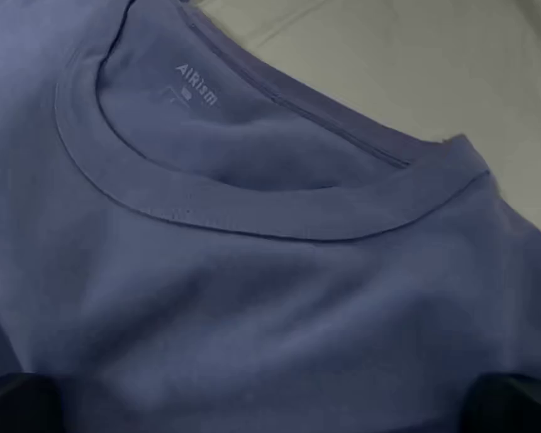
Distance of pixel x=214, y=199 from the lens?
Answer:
Approximately 10.8 cm
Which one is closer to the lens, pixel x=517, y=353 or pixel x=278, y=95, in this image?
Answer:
Pixel x=517, y=353
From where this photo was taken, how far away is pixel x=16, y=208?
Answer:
Approximately 10.0 cm
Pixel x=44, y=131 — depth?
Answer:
Approximately 12.3 cm
